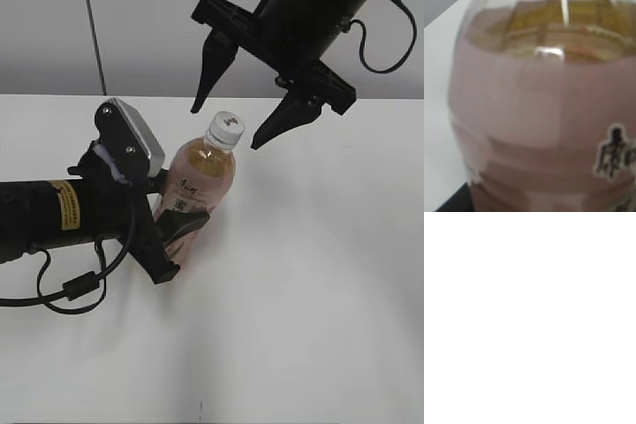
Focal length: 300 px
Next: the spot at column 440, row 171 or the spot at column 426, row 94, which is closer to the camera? the spot at column 440, row 171
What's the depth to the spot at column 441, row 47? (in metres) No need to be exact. 0.41 m
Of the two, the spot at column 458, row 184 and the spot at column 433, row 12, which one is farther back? the spot at column 433, row 12
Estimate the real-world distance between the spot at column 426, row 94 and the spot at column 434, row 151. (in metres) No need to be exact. 0.09 m
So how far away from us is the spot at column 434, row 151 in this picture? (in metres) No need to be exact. 0.29 m
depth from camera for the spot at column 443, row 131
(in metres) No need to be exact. 0.30 m
